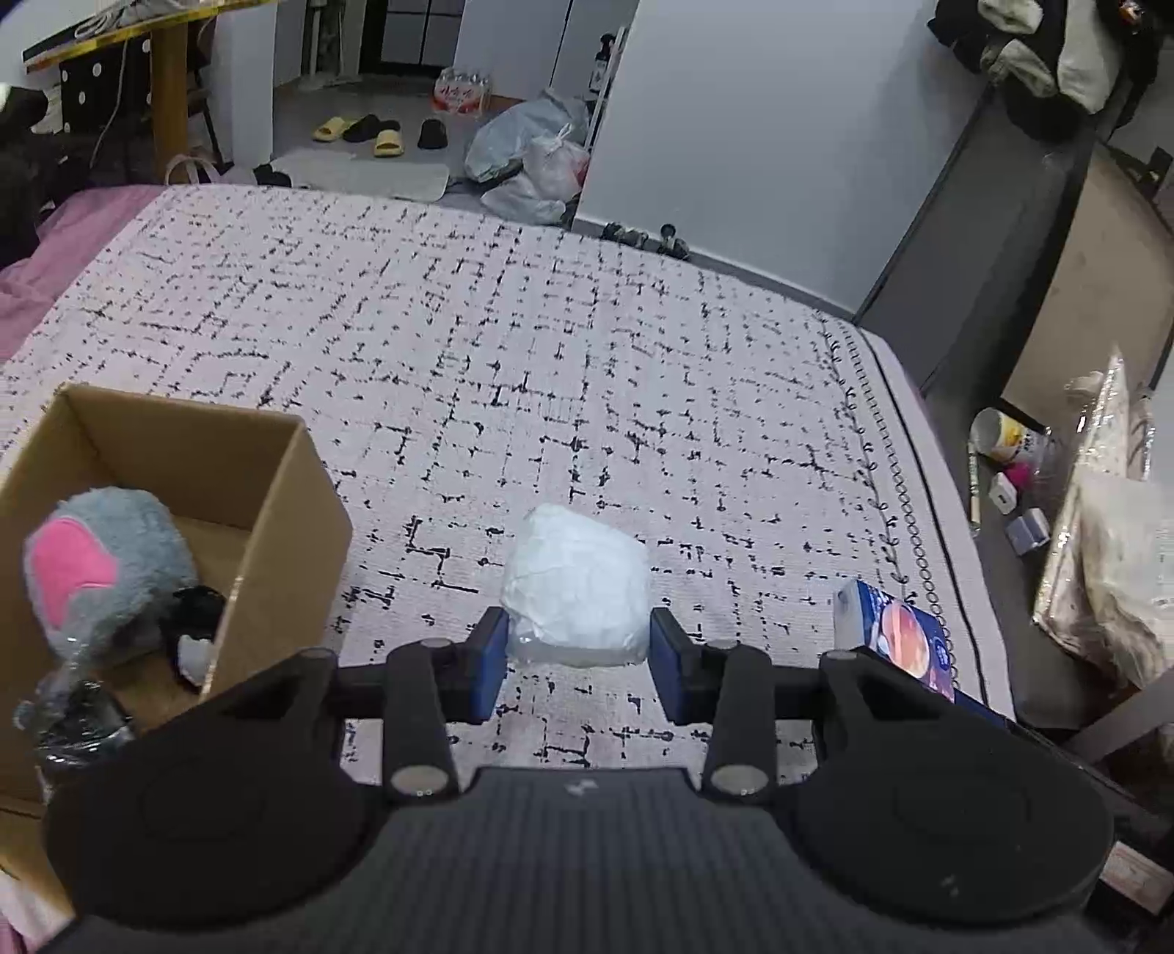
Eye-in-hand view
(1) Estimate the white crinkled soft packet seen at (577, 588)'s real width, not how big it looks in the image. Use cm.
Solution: Roughly 4.0 cm.
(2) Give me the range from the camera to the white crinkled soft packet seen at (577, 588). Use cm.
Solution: Roughly 14.2 cm.
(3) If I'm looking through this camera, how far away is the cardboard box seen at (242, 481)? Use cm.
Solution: Roughly 20.7 cm.
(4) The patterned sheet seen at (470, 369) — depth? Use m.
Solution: Roughly 0.374 m.
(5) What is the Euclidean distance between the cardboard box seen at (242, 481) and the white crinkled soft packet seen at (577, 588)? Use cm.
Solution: Roughly 16.4 cm.
